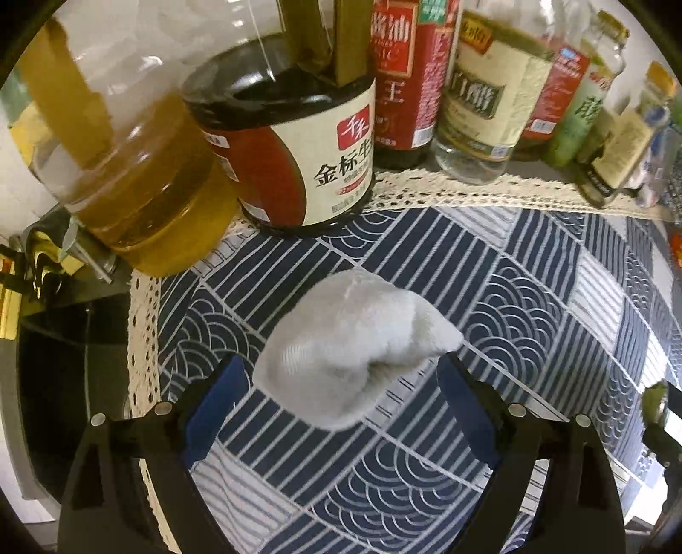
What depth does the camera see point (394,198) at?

approximately 18.5 cm

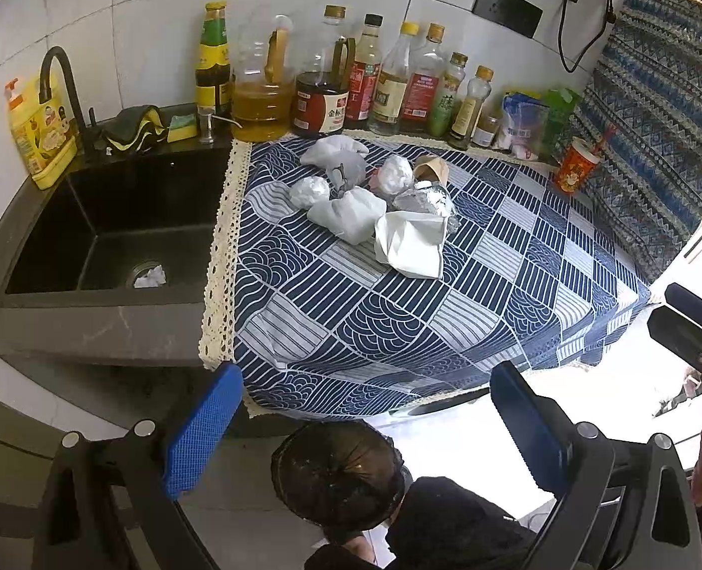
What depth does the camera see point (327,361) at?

approximately 32.4 cm

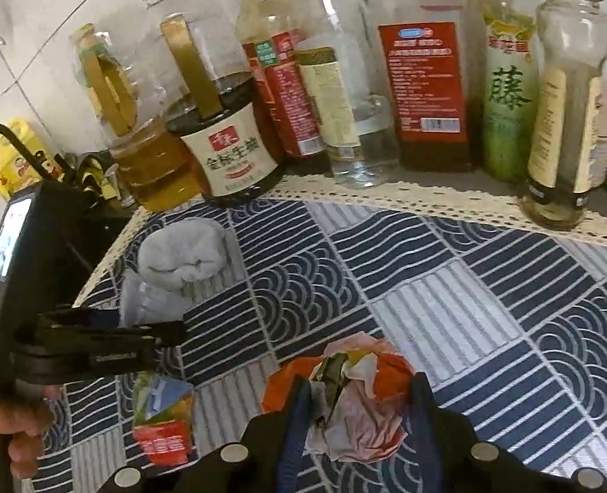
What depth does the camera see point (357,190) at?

approximately 32.4 cm

